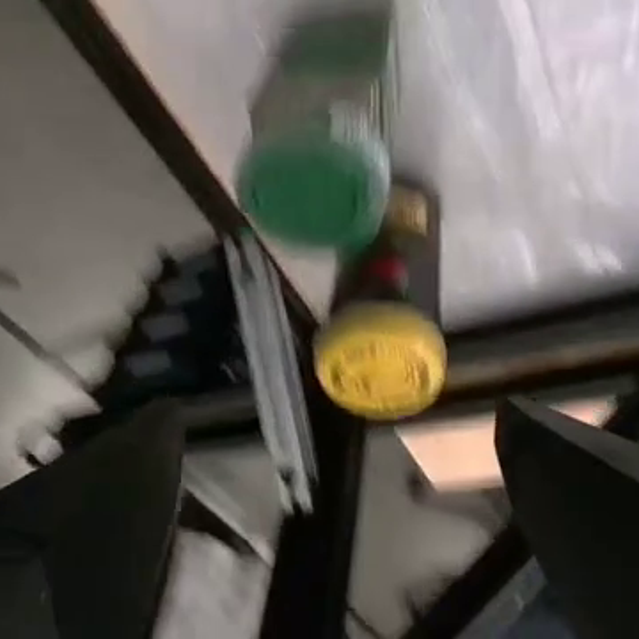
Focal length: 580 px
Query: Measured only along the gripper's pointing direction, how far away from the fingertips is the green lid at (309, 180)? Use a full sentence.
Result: In the gripper's forward direction, the gap from the tips to the green lid at (309, 180) measures 7.7 cm.
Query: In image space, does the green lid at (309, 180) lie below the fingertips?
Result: No.
